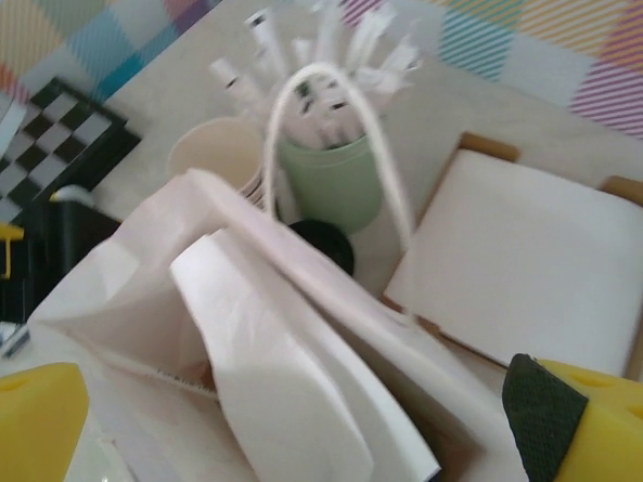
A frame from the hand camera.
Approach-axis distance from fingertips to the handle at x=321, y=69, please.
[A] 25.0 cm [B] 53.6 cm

A

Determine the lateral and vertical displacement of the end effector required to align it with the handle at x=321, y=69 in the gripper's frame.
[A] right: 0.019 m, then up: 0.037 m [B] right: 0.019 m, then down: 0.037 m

A

